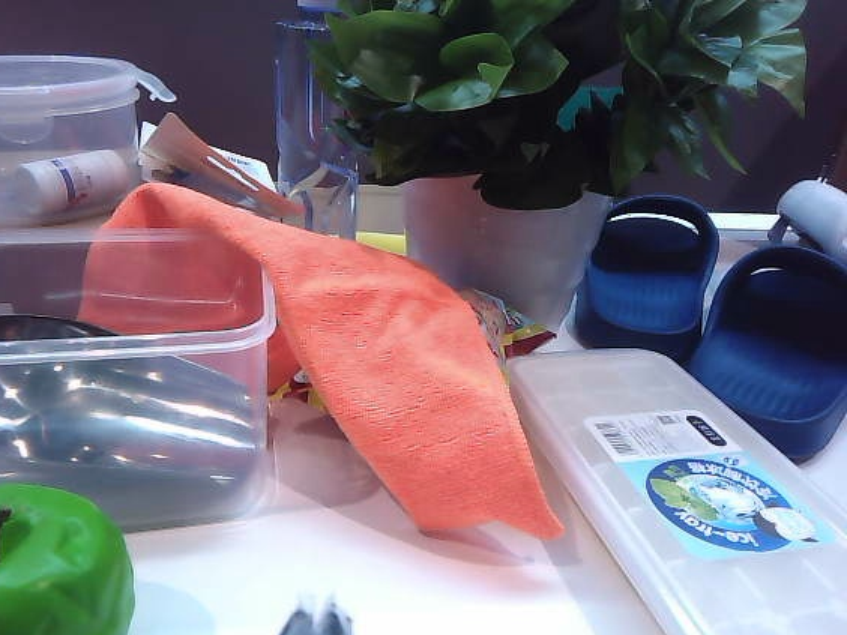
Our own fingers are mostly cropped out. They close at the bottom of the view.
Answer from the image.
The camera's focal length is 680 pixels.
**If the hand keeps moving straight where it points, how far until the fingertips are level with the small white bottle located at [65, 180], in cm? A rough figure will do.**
35cm

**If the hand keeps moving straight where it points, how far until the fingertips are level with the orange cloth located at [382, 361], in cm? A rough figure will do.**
22cm

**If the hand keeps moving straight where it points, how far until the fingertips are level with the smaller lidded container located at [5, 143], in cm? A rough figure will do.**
34cm

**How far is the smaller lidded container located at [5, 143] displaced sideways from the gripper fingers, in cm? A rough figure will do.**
left 22cm

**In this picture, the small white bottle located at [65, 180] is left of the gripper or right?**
left

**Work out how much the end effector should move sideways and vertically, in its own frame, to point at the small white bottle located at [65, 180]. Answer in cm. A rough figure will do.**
left 19cm / down 5cm

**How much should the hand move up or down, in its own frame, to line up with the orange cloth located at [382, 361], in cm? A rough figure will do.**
down 9cm

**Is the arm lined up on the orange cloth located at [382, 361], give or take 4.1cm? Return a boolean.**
false

